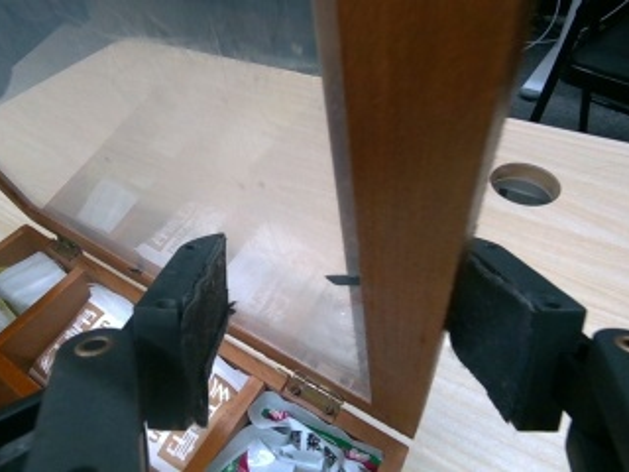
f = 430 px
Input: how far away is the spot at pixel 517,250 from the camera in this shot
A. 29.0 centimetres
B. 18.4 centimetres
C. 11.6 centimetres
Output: A.
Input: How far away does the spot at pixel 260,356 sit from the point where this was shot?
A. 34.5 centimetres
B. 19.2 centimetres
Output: B.
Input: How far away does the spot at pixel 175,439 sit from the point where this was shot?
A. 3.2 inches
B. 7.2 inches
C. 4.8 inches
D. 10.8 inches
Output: B.
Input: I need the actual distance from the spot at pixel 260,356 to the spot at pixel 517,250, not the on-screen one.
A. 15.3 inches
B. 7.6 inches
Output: B.
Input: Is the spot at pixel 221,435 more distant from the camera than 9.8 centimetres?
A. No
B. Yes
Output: B.
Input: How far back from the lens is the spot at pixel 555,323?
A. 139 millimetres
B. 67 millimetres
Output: B.
